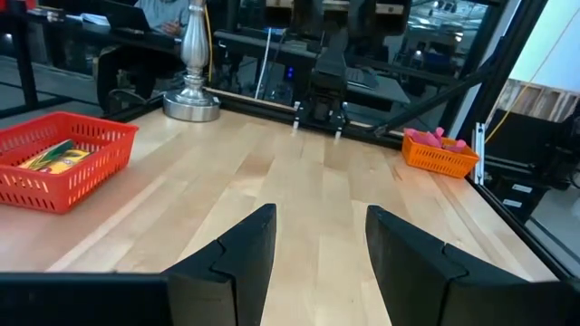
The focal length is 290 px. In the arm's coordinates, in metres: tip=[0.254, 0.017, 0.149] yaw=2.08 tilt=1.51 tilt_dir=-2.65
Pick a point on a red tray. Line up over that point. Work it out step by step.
Red tray: at (37, 190)
Where the gripper would land: below the image
Error right in the image ≈ -0.242 m
Error up in the image ≈ 0.165 m
Image right, in the arm's axes = (cos(yaw), sin(yaw)) = (cos(2.08), sin(2.08)) = (-0.487, 0.873)
Image up, in the arm's axes = (-sin(yaw), cos(yaw)) = (-0.873, -0.487)
Move = error right · image right + error up · image up = -0.242 · (-0.487, 0.873) + 0.165 · (-0.873, -0.487) = (-0.026, -0.292) m
Target = tip + move = (0.254, 0.017) + (-0.026, -0.292) = (0.228, -0.275) m
Distance to move = √((-0.026)² + (-0.292)²) = 0.293 m
Lined up already (within 0.02 m)? 0.293 ≥ 0.02, so no
